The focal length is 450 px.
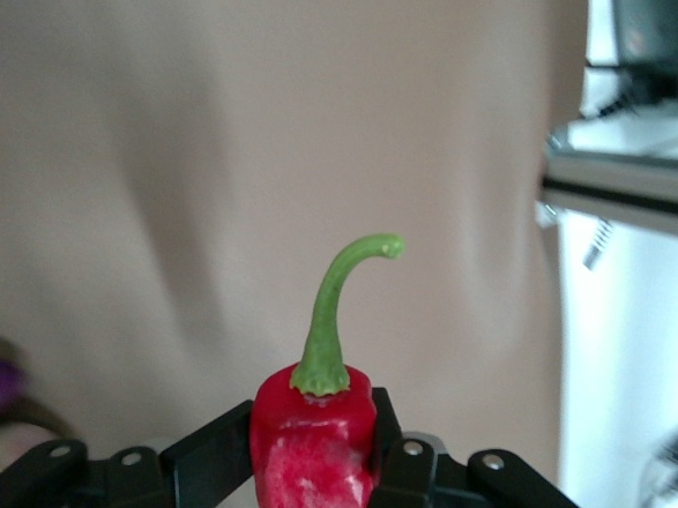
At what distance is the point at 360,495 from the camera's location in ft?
0.42

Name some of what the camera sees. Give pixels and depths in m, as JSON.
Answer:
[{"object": "chili pepper", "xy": [312, 452], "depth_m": 0.124}]

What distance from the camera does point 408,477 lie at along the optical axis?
0.339 feet

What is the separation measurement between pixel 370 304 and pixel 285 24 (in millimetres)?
191

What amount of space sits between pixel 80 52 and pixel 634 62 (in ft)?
1.26

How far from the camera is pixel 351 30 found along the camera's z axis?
270mm

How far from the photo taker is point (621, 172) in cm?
28.3

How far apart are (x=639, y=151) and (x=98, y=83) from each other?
1.359 ft

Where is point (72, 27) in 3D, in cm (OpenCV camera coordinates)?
(-13.0, -11.1, 21.9)

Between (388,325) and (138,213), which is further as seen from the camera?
(388,325)

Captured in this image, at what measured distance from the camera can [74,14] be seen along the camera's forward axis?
21.8 centimetres

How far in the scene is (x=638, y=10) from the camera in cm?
33.3

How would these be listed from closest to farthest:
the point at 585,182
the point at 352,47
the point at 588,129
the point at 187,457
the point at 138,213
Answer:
the point at 187,457 < the point at 138,213 < the point at 352,47 < the point at 585,182 < the point at 588,129

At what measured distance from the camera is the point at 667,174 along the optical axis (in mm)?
257

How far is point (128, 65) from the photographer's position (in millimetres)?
232

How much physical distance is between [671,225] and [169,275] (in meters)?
0.30

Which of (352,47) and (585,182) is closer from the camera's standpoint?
(352,47)

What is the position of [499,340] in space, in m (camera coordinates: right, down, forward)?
(0.142, 0.076, 0.394)
